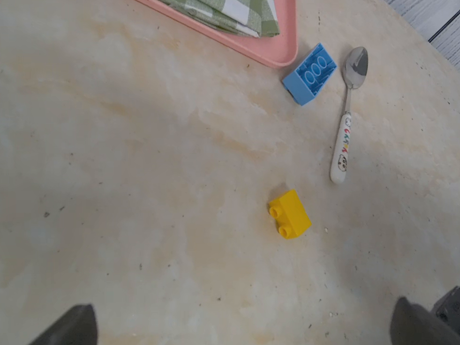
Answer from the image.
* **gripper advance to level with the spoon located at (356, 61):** 31 cm
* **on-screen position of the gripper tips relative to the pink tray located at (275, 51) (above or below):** below
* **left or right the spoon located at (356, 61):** right
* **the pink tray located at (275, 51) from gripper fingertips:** 26 cm
